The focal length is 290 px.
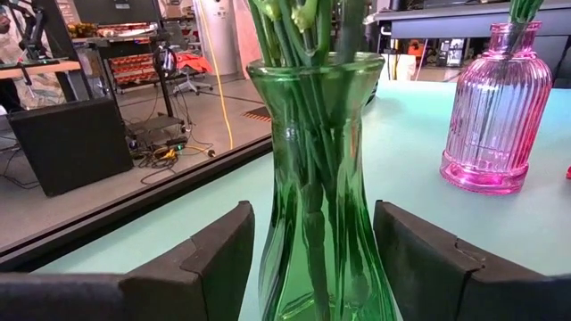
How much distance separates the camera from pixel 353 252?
9.0 centimetres

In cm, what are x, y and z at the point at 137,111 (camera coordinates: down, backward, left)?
(-62.4, -343.4, 179.6)

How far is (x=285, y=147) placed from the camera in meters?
0.080

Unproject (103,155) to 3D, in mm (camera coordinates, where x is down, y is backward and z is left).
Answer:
(-57, -2131, 1376)

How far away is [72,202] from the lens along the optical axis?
188.7 centimetres

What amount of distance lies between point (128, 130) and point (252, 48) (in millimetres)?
3302

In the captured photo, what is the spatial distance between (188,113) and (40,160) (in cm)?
175.7

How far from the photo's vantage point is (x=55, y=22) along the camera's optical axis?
319.7 centimetres

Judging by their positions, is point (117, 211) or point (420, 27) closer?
point (117, 211)

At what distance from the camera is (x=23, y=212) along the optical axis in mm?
1806

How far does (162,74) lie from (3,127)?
1333mm

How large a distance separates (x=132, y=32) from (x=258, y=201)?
2888 mm

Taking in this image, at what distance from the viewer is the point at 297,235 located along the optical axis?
0.087 meters

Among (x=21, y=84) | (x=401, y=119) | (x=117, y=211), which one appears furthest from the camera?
(x=21, y=84)

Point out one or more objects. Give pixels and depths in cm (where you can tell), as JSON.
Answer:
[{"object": "bare concrete floor", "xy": [179, 166]}, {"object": "black box", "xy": [72, 142], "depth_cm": 196.9}, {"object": "rolling chair", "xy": [186, 70], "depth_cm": 438.5}]

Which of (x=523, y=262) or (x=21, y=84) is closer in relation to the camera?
(x=523, y=262)

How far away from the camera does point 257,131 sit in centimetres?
289.4

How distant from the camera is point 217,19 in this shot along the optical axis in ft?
17.069
